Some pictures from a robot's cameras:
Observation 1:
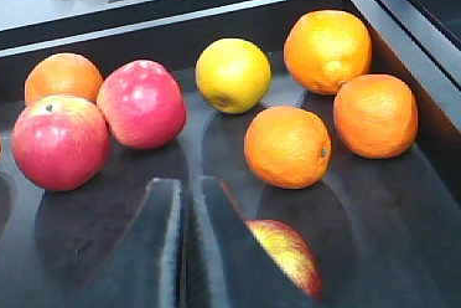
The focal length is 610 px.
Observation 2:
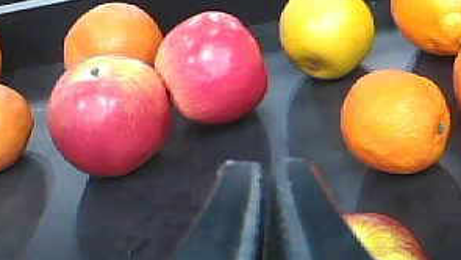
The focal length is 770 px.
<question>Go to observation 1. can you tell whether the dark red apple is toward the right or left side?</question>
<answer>left</answer>
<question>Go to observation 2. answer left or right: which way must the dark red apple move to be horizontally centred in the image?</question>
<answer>right</answer>
